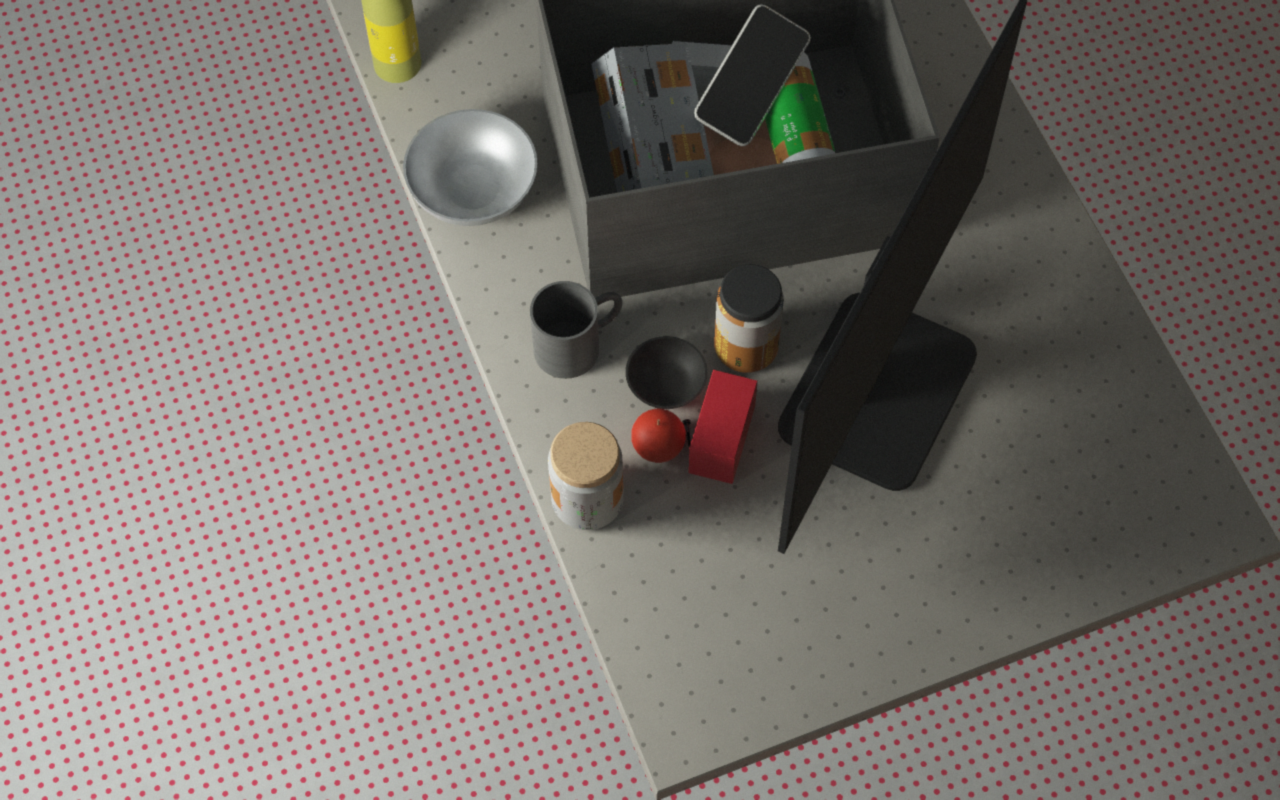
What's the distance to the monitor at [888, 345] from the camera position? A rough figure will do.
About 2.4 m.

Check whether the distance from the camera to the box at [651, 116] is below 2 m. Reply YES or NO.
NO.

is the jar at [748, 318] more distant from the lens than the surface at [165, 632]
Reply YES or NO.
NO.

